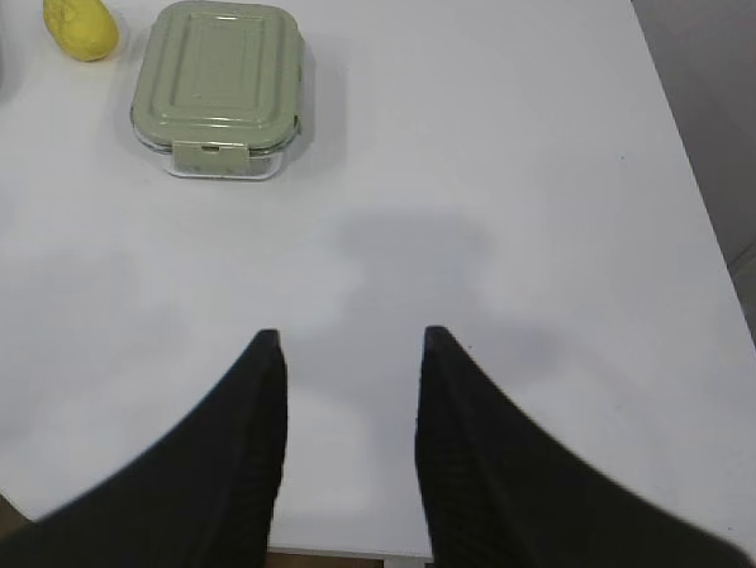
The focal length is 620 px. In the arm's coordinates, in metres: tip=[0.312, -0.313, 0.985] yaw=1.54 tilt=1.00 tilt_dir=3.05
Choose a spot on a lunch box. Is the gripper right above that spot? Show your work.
Lunch box: at (217, 84)
Where the gripper would land: (298, 537)
Offset right in the picture ≈ -0.063 m
Offset up in the picture ≈ 0.260 m
Picture right, in the arm's axes = (cos(yaw), sin(yaw)) = (cos(1.54), sin(1.54)) = (0.031, 1.000)
Picture up, in the arm's axes = (-sin(yaw), cos(yaw)) = (-1.000, 0.031)
Move = offset right * picture right + offset up * picture up = -0.063 * (0.031, 1.000) + 0.260 * (-1.000, 0.031) = (-0.262, -0.055) m
Target = tip + move = (0.312, -0.313) + (-0.262, -0.055) = (0.050, -0.368) m
Length of the move = sqrt((-0.262)^2 + (-0.055)^2) = 0.268 m
Lined up (within 0.02 m)? 0.268 >= 0.02, so no
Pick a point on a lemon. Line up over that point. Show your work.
Lemon: at (81, 24)
Where the gripper would land: (298, 537)
Offset right in the picture ≈ -0.171 m
Offset up in the picture ≈ 0.339 m
Picture right, in the arm's axes = (cos(yaw), sin(yaw)) = (cos(1.54), sin(1.54)) = (0.031, 1.000)
Picture up, in the arm's axes = (-sin(yaw), cos(yaw)) = (-1.000, 0.031)
Move = offset right * picture right + offset up * picture up = -0.171 * (0.031, 1.000) + 0.339 * (-1.000, 0.031) = (-0.344, -0.160) m
Target = tip + move = (0.312, -0.313) + (-0.344, -0.160) = (-0.032, -0.473) m
Length of the move = sqrt((-0.344)^2 + (-0.160)^2) = 0.379 m
Lined up before the move (within 0.02 m)? 0.379 >= 0.02, so no
